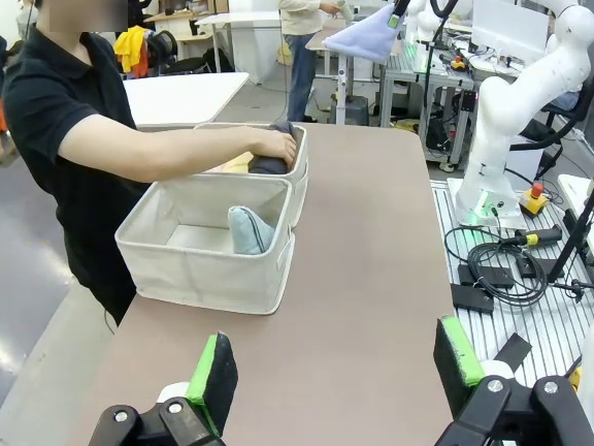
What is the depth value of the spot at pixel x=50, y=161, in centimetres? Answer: Approximately 58.0 cm.
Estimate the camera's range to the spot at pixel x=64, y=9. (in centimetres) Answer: Approximately 49.1 cm.
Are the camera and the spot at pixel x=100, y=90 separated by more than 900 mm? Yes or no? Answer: No.
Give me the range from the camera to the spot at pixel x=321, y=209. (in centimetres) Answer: Approximately 85.6 cm.
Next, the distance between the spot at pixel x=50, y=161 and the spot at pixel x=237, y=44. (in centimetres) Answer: Approximately 390.5 cm.
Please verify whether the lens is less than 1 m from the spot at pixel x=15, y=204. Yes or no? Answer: No.
